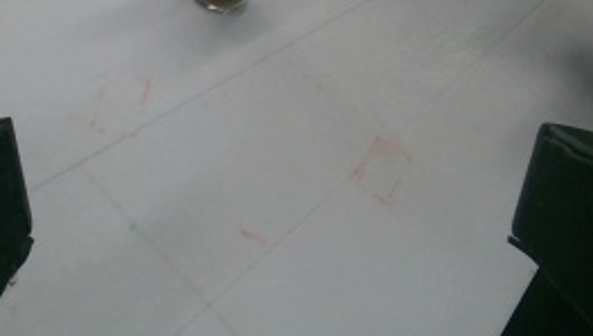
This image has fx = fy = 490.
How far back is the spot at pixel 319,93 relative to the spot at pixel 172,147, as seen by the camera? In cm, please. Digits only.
6.3
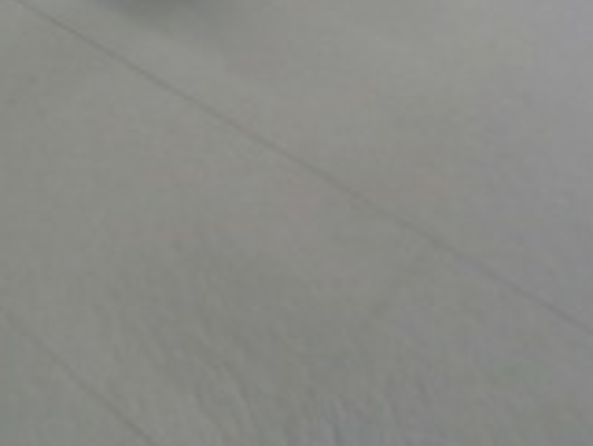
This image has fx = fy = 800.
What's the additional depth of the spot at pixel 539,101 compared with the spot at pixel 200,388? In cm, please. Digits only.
4.2
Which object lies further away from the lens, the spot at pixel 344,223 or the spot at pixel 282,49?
spot at pixel 282,49
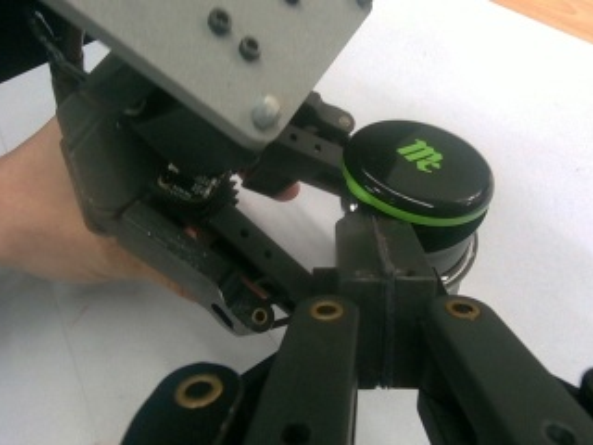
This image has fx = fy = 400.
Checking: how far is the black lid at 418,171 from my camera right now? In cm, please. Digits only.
10.7
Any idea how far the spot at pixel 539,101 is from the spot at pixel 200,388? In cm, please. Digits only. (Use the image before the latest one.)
13.8
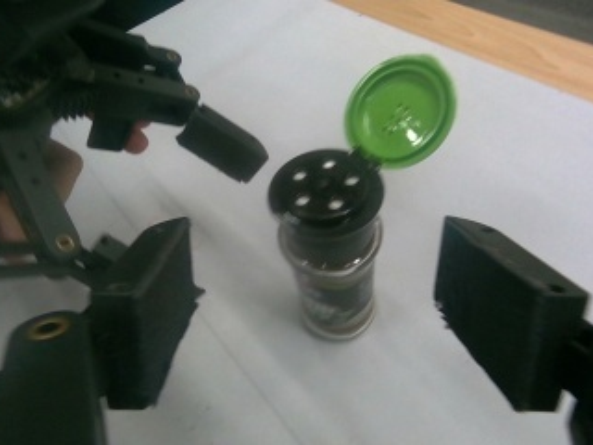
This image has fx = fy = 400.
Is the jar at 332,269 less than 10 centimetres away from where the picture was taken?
No
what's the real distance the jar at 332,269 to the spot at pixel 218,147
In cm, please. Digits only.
8.4
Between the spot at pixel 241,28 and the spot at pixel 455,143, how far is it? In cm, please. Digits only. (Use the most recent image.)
25.6
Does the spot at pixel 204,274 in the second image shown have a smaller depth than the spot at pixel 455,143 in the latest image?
Yes
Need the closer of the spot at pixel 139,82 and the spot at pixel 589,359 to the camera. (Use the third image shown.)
spot at pixel 139,82
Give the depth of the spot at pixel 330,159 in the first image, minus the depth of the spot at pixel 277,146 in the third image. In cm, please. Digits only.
13.5
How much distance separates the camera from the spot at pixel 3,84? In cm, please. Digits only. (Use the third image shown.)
39.0
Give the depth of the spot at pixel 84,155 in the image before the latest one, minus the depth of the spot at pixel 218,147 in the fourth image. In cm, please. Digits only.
-8.0
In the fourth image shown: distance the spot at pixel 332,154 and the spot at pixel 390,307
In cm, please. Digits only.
10.9
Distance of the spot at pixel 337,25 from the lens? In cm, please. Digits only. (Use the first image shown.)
35.9
